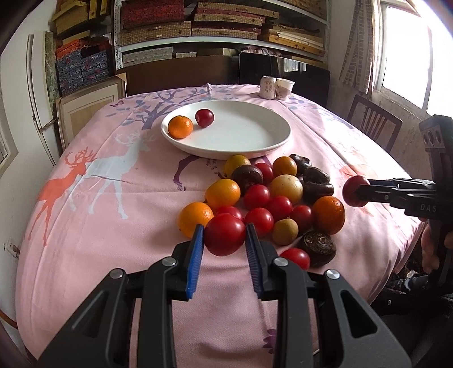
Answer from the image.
The plum — how wide is it in reality (cm)? Roughly is fine. Number only. 4
Depth reading at the white plate (cm)? Roughly is fine. Number only. 36
What's the range from the camera to the paper cup (cm)? Roughly is fine. Number only. 57
